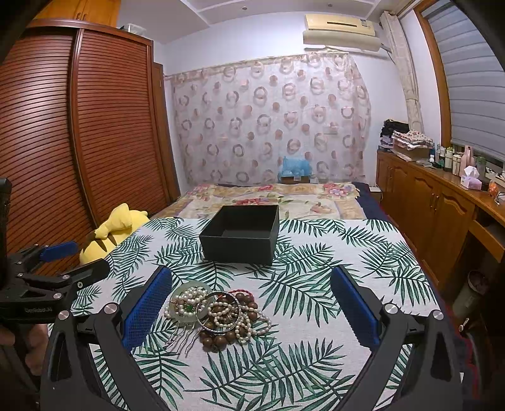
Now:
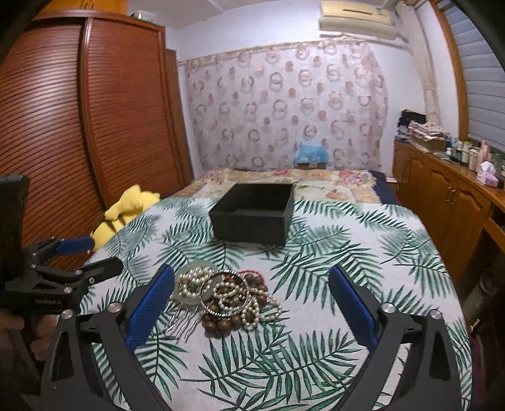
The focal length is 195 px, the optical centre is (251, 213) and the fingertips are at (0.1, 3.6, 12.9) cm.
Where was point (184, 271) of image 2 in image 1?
[179, 292]
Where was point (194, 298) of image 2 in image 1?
[191, 317]
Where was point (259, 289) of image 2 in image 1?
[250, 306]
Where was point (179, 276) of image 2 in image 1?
[175, 297]
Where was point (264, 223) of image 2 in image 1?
[251, 245]
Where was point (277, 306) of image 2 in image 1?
[267, 321]
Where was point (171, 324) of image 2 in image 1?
[171, 341]
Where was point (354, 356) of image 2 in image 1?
[340, 362]
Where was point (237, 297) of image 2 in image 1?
[230, 314]
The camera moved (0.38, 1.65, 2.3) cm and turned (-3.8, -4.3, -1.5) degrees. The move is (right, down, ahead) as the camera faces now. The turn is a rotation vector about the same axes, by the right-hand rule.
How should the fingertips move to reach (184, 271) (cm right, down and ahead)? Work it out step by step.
Same point in image 1: (179, 292)
Lens distortion: too large to triangulate
Estimated depth ≈ 26.3 cm
Right of the camera ≈ -9.8 cm
Down from the camera ≈ 8.5 cm
From the fingertips = (right, down, depth) − fingertips = (-9.8, 8.5, 26.3) − (0.1, 3.6, 12.9) = (-9.9, 4.9, 13.4) cm
Between the fingers? no
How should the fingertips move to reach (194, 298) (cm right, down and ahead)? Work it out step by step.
Same point in image 1: (191, 317)
Lens distortion: too large to triangulate
Estimated depth ≈ 22.0 cm
Right of the camera ≈ -7.1 cm
Down from the camera ≈ 10.7 cm
From the fingertips = (right, down, depth) − fingertips = (-7.1, 10.7, 22.0) − (0.1, 3.6, 12.9) = (-7.2, 7.1, 9.1) cm
Between the fingers? no
